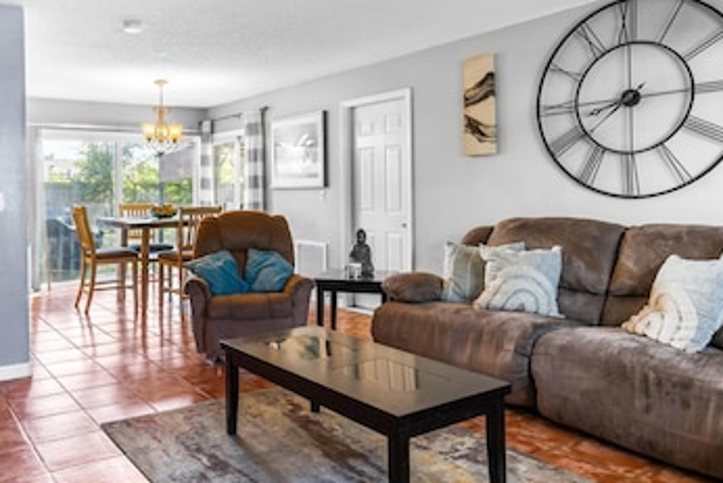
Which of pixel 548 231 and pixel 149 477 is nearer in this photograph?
pixel 149 477

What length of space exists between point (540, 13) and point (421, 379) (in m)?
2.82

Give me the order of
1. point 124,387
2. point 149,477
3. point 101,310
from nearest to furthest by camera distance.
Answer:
point 149,477, point 124,387, point 101,310

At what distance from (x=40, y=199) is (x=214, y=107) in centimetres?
251

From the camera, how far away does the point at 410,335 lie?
147 inches

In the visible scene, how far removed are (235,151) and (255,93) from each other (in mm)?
947

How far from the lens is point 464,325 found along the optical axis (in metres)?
3.51

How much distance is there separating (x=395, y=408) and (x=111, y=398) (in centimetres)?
188

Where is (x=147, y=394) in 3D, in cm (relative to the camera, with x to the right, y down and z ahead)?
(-120, 85, 332)

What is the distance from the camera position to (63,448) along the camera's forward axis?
2605mm

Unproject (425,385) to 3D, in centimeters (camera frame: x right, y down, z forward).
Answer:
(21, 52, 238)

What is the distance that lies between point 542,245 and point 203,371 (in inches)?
86.1

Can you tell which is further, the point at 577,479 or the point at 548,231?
the point at 548,231

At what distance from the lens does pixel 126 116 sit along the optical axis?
7059mm

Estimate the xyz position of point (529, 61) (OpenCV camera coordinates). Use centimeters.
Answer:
(110, -123, 434)

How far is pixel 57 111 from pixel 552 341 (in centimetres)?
582

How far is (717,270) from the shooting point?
10.2 ft

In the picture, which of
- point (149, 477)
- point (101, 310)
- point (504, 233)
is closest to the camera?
point (149, 477)

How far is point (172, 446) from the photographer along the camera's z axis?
106 inches

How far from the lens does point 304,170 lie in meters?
6.36

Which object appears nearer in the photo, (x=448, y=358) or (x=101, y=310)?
(x=448, y=358)

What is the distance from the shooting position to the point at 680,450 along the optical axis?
9.09 feet

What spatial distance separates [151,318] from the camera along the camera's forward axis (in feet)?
17.0
